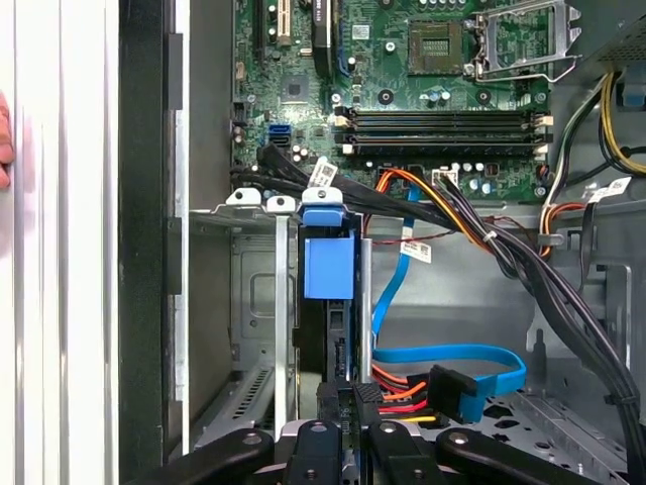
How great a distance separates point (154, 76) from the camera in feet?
0.521

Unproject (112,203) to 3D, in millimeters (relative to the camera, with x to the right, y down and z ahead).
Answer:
(-178, -37, 341)

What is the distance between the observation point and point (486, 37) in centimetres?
30.3

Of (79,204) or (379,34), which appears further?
(79,204)

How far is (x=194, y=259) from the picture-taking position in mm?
235

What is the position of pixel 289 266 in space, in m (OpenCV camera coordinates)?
(-0.014, 0.009, 0.179)

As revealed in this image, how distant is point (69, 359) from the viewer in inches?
13.52

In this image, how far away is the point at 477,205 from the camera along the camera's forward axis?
312 mm

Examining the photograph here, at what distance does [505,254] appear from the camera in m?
0.249

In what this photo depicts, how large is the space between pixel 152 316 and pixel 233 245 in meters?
0.170

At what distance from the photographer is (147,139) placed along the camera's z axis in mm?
159

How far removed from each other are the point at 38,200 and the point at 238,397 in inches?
9.93

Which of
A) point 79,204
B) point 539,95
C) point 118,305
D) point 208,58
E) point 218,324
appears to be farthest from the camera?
point 79,204

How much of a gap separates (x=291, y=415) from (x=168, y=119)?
0.453ft

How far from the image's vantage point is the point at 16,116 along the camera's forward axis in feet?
1.132

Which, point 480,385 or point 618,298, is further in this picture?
point 618,298

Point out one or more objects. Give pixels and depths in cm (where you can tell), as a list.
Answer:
- disk (338, 327): 17.8 cm
- board (404, 61): 31.0 cm
- metal cage (253, 304): 32.7 cm
- blue cable (449, 356)

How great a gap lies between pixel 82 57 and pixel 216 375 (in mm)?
294
